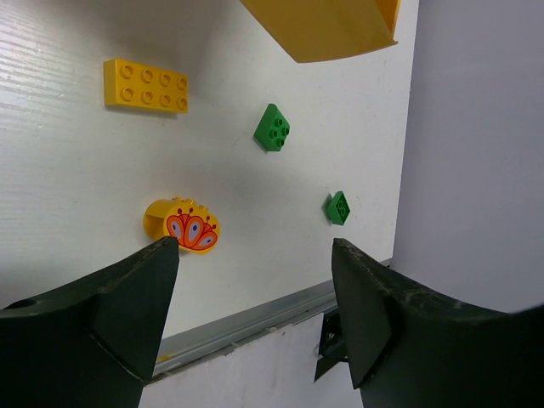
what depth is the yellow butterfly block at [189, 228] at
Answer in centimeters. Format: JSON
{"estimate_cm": 28.9}
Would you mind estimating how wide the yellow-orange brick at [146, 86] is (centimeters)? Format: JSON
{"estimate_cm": 3.2}
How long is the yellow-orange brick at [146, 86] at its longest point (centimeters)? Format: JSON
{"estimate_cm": 6.6}
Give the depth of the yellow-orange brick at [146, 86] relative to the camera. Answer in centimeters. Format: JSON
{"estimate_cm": 25.6}
